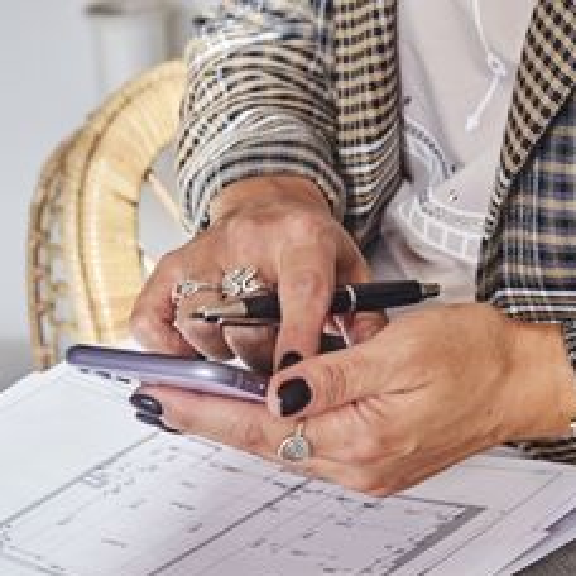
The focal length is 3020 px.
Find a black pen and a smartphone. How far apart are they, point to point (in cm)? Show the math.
Black pen: pixel (339, 301), depth ≈ 165.9 cm
Smartphone: pixel (168, 372), depth ≈ 157.6 cm
Difference in the image plane ≈ 10.1 cm
Depth difference = 165.9 - 157.6 = 8.3 cm
Distance = √(difference in the image plane² + depth difference²) = √(10.1² + 8.3²) = 13.1 cm
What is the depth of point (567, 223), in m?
1.702
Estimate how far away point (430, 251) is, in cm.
184.1
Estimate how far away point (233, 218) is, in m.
1.763
